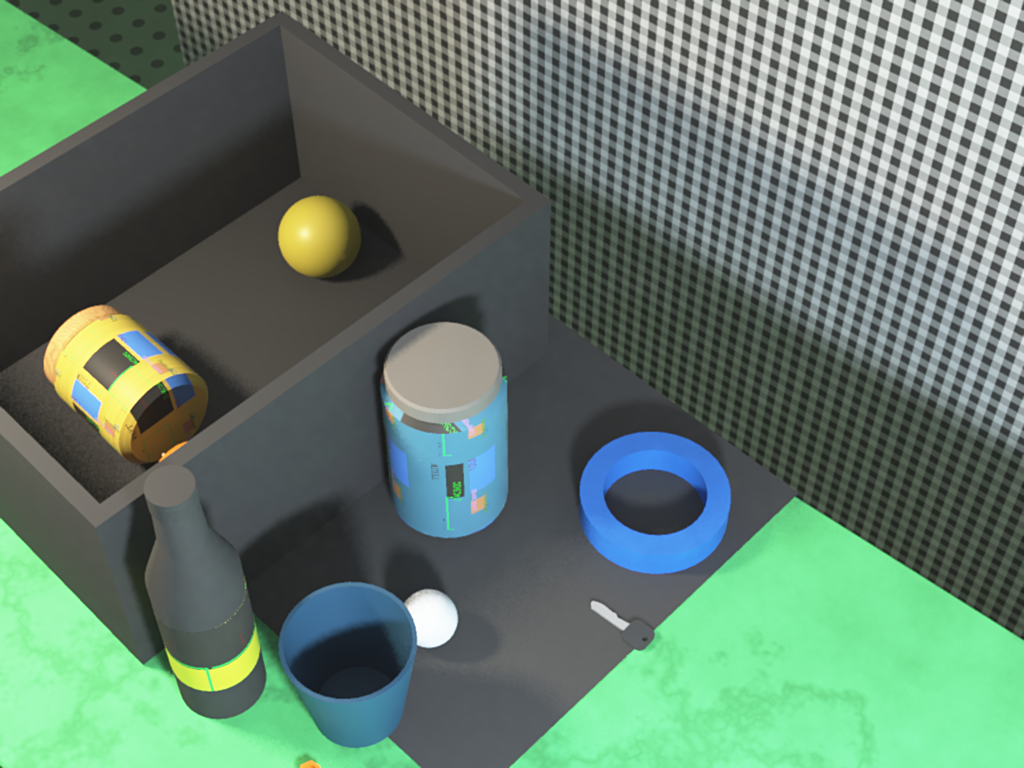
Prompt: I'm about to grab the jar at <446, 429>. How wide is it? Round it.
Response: 8 centimeters

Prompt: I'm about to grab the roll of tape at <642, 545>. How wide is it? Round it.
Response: 11 centimeters

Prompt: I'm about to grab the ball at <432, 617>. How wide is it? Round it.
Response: 3 centimeters

